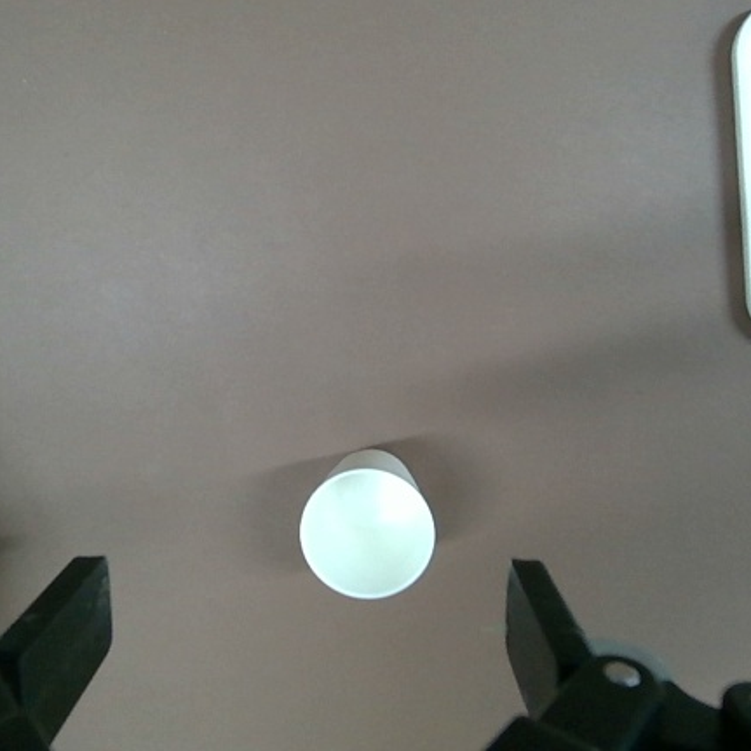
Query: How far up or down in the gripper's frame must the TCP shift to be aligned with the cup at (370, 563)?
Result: 8.4 cm down
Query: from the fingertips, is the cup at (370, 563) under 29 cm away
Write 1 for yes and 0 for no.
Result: 1
